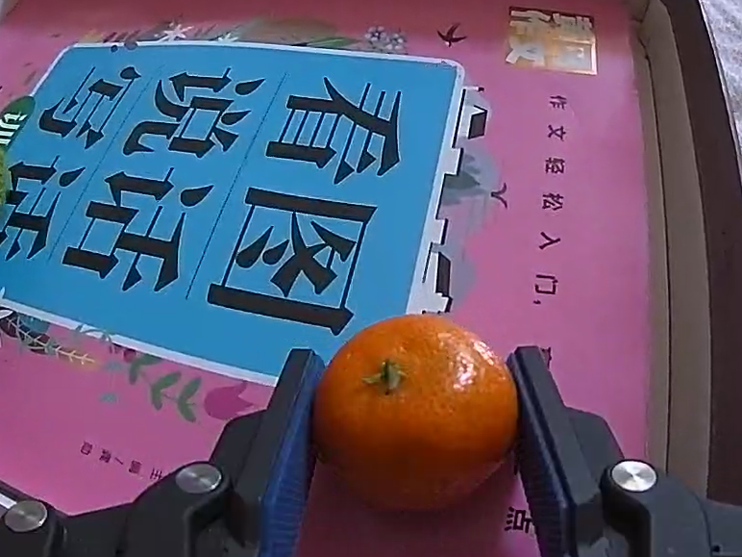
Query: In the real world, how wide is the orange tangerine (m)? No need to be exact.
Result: About 0.04m
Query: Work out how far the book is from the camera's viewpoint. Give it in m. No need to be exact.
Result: About 0.17m
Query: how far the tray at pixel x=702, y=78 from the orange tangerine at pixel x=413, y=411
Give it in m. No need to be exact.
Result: About 0.13m
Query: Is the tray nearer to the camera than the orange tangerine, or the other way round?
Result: The orange tangerine
